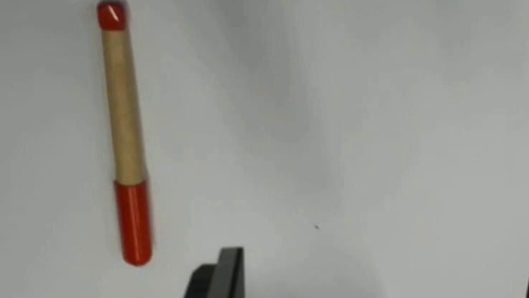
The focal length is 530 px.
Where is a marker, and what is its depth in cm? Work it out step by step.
Location: (131, 193)
Endpoints: (113, 1), (138, 265)
Size in the image = sqrt((138 - 113)**2 + (265 - 1)**2) = 265 px
True size ~ 13.2 cm
Depth = focal length * true size / size in the image = 530 * 13.2 / 265 = 26.4 cm
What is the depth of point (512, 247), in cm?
33.2
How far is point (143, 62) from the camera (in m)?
0.253
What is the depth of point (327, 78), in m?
0.269
